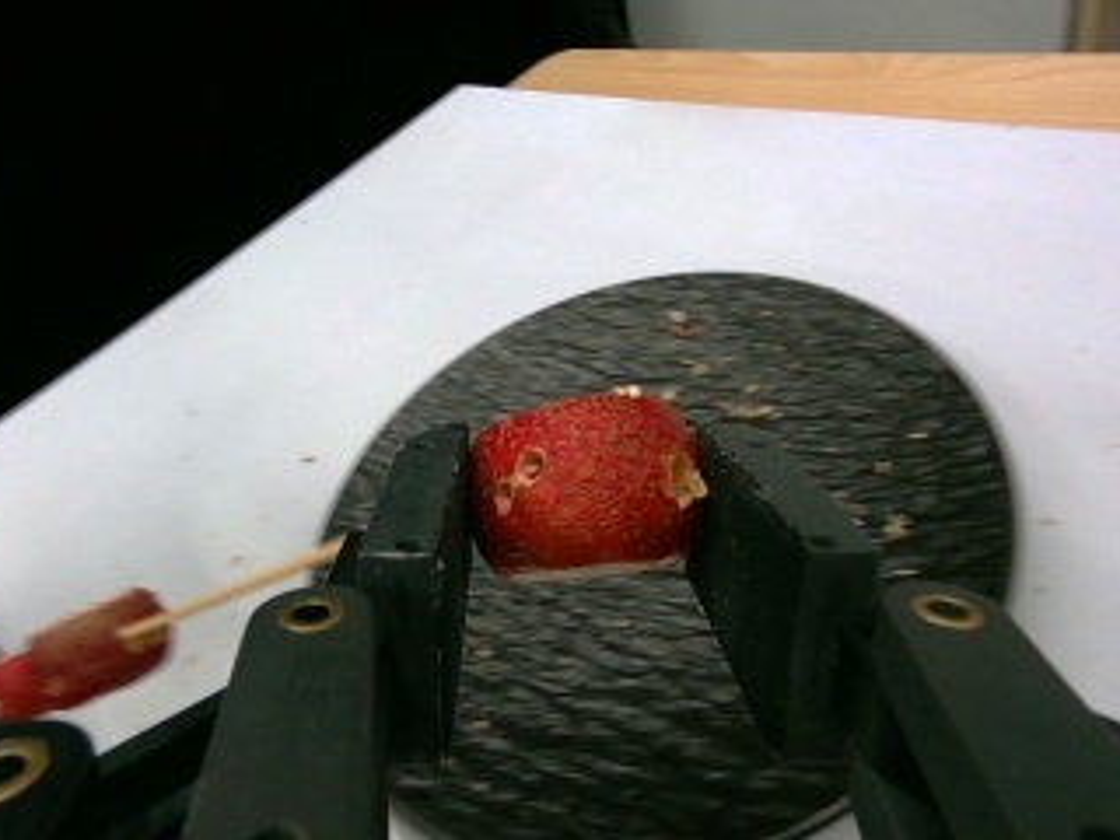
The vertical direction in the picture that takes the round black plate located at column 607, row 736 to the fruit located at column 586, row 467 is up.
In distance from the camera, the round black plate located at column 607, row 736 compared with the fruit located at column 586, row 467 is farther.
